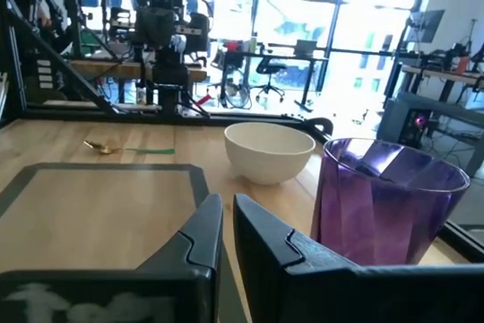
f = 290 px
- If one arm comes in from the left edge of the photo and another from the right, which arm is farther from the purple cup, right or left?
(A) left
(B) right
- (A)
- With pixel x growing to the right, is the purple cup's x-coordinate larger or smaller than the gripper's in the camera image?
(A) larger
(B) smaller
- (A)
